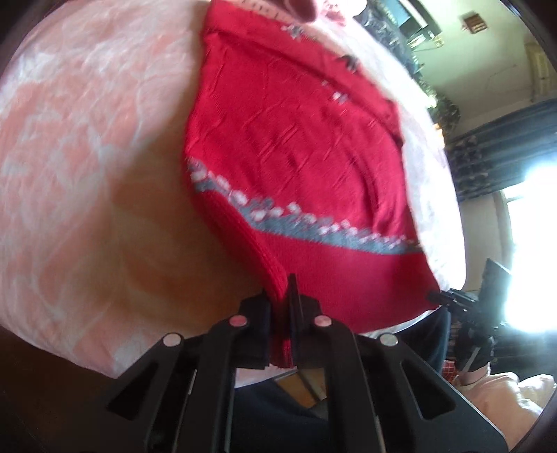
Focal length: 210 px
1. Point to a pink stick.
Pink stick not visible
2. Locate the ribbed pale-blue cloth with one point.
Not visible
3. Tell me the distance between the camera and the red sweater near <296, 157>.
22.0 cm
